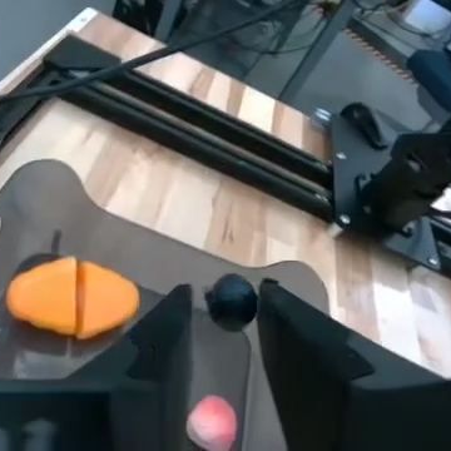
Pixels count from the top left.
Tell me whether the jaws would still fall short of the red strawberry @ column 213, row 419 once pushed 17 cm along their axis. (yes/no) No.
Looking through the gripper camera, what's the vertical distance between the gripper's aim line and the red strawberry @ column 213, row 419, in cm? A rough figure will do. 12 cm down.
